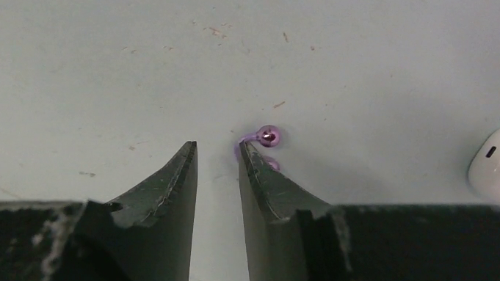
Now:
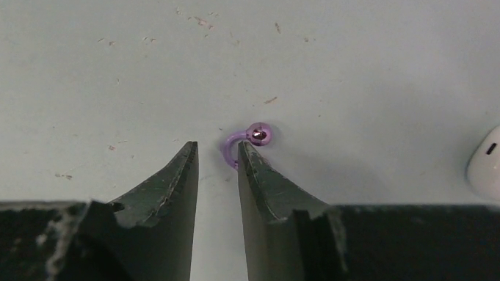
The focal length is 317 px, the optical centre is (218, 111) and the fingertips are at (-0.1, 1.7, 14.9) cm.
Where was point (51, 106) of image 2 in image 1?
[77, 108]
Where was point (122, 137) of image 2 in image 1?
[142, 138]
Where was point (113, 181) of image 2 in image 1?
[132, 179]
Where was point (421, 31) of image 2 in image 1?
[422, 39]
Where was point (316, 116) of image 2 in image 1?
[322, 119]
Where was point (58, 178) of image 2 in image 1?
[82, 176]
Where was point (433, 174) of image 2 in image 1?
[435, 176]
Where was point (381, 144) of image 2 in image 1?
[384, 147]
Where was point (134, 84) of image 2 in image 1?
[153, 89]
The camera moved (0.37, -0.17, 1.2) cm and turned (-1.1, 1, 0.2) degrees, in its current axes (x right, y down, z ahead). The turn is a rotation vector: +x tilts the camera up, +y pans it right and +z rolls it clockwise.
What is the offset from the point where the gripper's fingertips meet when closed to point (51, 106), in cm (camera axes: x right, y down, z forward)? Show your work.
In image 1: (77, 108)
Lens distortion: small, but the point shifts too little to triangulate reliably
Estimated depth ≈ 14.2 cm
Right of the camera = (x − centre x) × depth / focal length = (51 − 218) × 14.2 / 317 = -7.5 cm
Down from the camera = (y − centre y) × depth / focal length = (106 − 111) × 14.2 / 317 = -0.2 cm
Offset = (right, down, depth) − fingertips = (-7.5, -0.2, 14.2) − (-0.1, 1.7, 14.9) = (-7.4, -1.9, -0.7) cm
Between the fingers? no
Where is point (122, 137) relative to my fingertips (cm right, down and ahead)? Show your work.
In image 1: (142, 138)
Lens distortion: small
Corrected for the turn = (142, 138) rotated by (1.1, -1, -0.2) degrees = (136, 132)
Shift in x = 136 − 122 = 14 px
Pixels from centre = 136 − 218 = -82 px
Depth = (focal length × move right − pixels from centre × move ahead) / shift = (317 × 0.37 − (-82) × 1.2) / 14 = (117.29 − (-98.4)) / 14 = 215.69 / 14 = 15.4 cm
Right of the camera = (x − centre x) × depth / focal length = (122 − 218) × 15.4 / 317 = -4.7 cm
Down from the camera = (y − centre y) × depth / focal length = (137 − 111) × 15.4 / 317 = 1.3 cm
Offset = (right, down, depth) − fingertips = (-4.7, 1.3, 15.4) − (-0.1, 1.7, 14.9) = (-4.6, -0.4, 0.5) cm
Between the fingers? maybe
